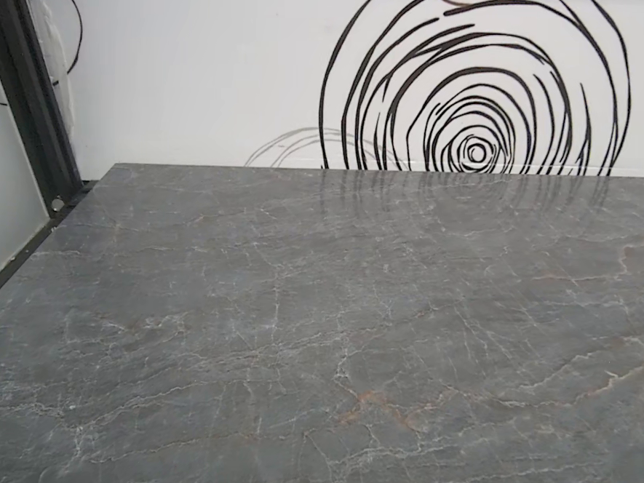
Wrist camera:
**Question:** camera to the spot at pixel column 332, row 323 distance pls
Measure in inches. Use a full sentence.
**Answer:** The depth of the spot at pixel column 332, row 323 is 12.9 inches.

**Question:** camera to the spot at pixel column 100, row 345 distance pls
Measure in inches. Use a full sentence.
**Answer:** The depth of the spot at pixel column 100, row 345 is 12.5 inches.

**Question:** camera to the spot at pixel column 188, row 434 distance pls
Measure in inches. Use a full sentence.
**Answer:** The depth of the spot at pixel column 188, row 434 is 10.3 inches.

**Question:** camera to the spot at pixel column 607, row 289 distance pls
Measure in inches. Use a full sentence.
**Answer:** The depth of the spot at pixel column 607, row 289 is 13.8 inches.

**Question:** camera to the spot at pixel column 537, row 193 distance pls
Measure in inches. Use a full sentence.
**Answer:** The depth of the spot at pixel column 537, row 193 is 18.4 inches.

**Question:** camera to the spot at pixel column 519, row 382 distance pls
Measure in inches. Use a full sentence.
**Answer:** The depth of the spot at pixel column 519, row 382 is 11.1 inches.

